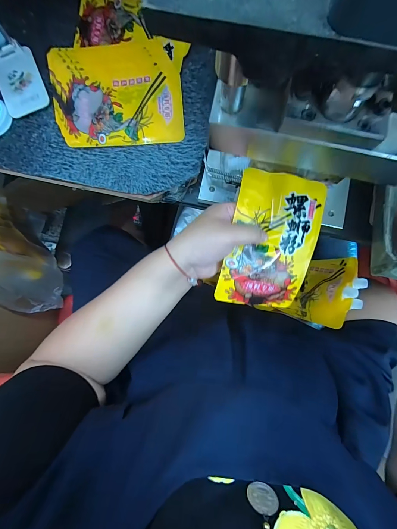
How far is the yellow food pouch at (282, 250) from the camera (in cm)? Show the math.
Opposite edges: (285, 173), (254, 305)
True span ≈ 18.0 cm
Span in pixels = sqrt((285 - 254)^2 + (305 - 173)^2) = 136 px
Focal length ≈ 260 px
Distance from the camera = focal length * true span / span in pixels = 260 * 18.0 / 136 = 34.4 cm
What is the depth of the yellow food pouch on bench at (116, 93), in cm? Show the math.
Opposite edges: (52, 95), (182, 95)
True span ≈ 20.2 cm
Span in pixels = 182 - 52 = 130 px
Distance from the camera = focal length * true span / span in pixels = 260 * 20.2 / 130 = 40.4 cm
